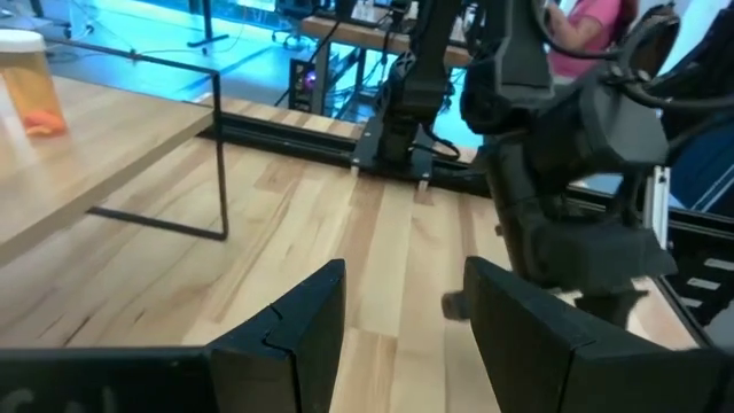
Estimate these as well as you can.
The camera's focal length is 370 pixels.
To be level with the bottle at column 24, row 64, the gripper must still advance 14.1 centimeters.
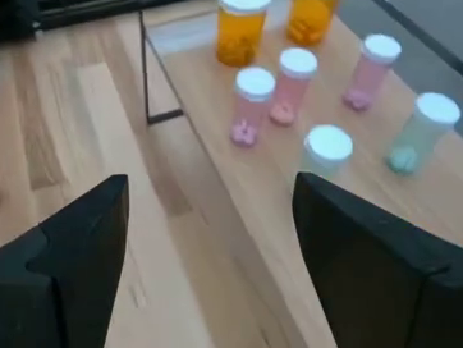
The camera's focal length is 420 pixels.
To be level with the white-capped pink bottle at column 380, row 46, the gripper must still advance 21.1 centimeters.
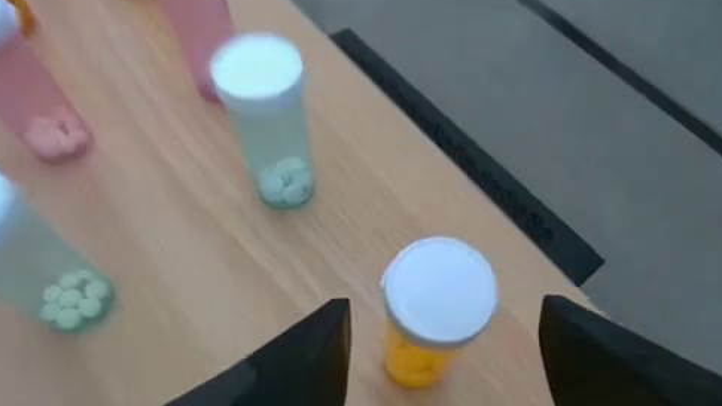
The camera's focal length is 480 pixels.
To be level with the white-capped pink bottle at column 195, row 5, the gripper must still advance 9.4 centimeters.
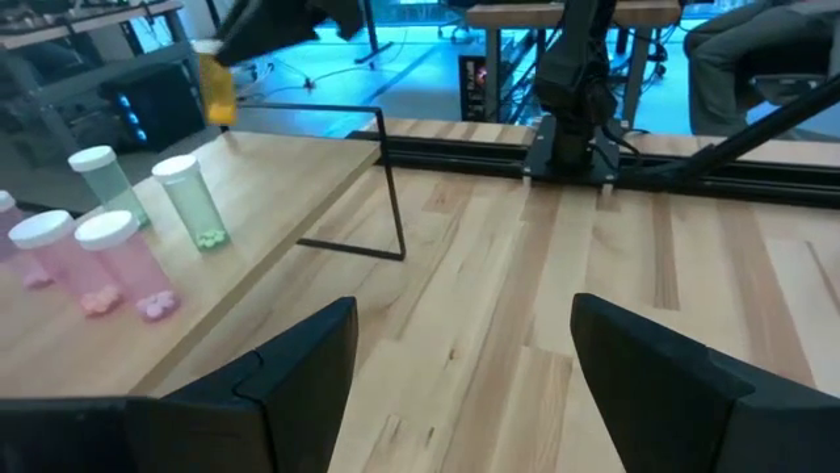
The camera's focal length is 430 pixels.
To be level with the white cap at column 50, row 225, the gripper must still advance 11.7 centimeters.
